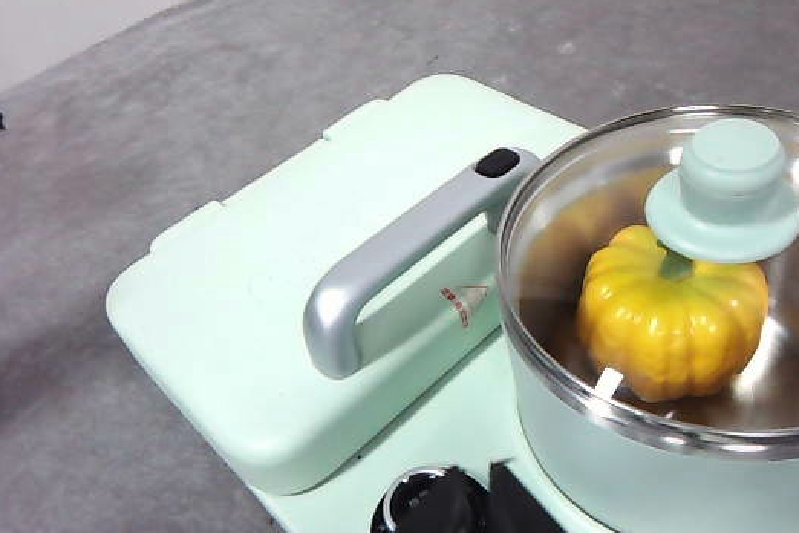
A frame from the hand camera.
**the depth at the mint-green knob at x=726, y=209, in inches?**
8.5 in

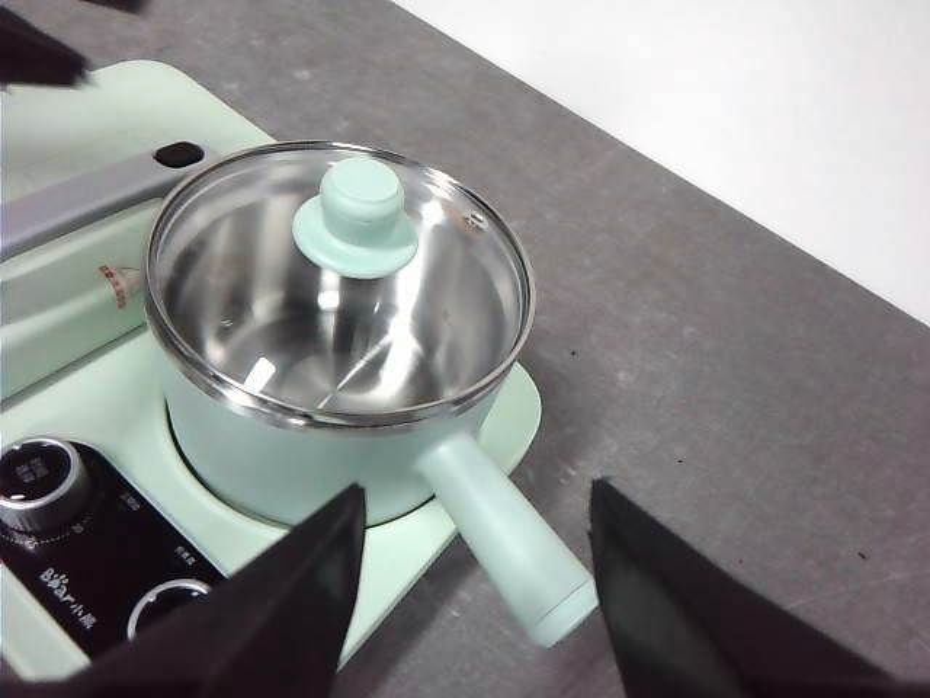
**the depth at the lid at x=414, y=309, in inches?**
11.9 in

